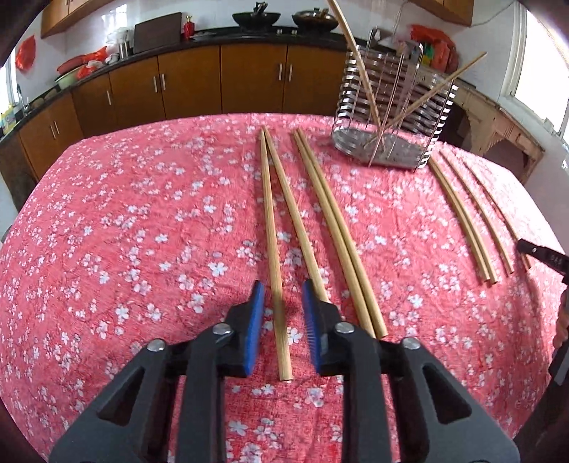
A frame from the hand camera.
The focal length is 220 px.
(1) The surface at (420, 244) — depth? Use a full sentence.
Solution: The range from the camera to the surface at (420, 244) is 16.9cm.
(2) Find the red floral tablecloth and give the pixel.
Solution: (125, 214)
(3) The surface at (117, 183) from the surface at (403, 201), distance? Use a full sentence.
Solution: distance from the surface at (117, 183) to the surface at (403, 201) is roughly 31.1cm
